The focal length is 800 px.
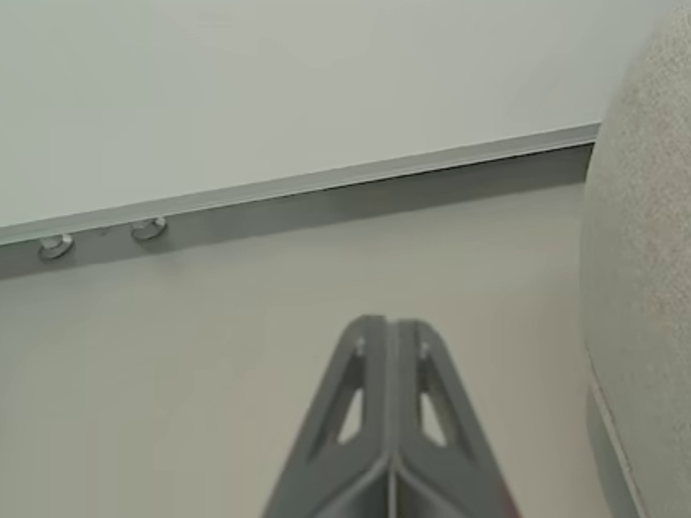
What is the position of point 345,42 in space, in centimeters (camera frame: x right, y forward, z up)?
(0.0, 65.3, 17.6)

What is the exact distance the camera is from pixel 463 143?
2.369ft

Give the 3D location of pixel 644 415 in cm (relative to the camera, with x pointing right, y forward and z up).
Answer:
(13.4, 35.1, -7.0)

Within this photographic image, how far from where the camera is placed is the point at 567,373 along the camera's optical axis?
2.002 feet

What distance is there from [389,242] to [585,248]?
33.6 cm

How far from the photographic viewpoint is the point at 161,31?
0.641 metres

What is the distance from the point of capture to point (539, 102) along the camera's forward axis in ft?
2.287

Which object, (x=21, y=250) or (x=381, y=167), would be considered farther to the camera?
(x=21, y=250)

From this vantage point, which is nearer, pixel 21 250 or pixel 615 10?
pixel 615 10

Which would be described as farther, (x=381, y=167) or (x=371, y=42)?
(x=381, y=167)

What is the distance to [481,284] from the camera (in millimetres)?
700

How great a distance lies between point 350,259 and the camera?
2.483 feet

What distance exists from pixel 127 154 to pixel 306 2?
0.218m

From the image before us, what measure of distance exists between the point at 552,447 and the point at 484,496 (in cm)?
52.2

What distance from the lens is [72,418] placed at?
681mm

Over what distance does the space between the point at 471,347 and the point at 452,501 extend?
58.6cm

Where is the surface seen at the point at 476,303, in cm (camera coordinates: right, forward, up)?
(11.3, 68.3, -3.9)

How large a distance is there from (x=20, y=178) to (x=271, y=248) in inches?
9.47

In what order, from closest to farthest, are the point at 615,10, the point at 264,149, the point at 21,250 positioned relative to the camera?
the point at 615,10 < the point at 264,149 < the point at 21,250

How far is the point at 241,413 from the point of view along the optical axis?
0.646 metres

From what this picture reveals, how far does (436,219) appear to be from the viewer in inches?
30.50

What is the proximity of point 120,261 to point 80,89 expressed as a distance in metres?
0.209

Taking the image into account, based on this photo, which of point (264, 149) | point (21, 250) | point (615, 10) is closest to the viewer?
point (615, 10)
